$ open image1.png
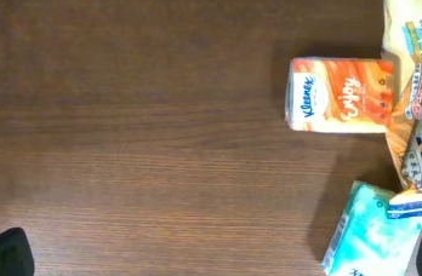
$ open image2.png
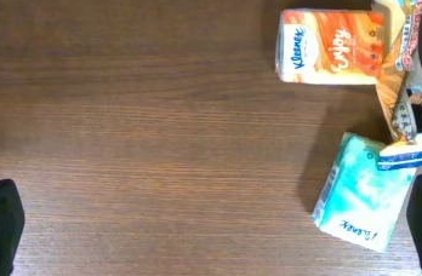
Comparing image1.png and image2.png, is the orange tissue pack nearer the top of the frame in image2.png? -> yes
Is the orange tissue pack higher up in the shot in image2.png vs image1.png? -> yes
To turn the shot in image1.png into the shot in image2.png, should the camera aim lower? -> yes
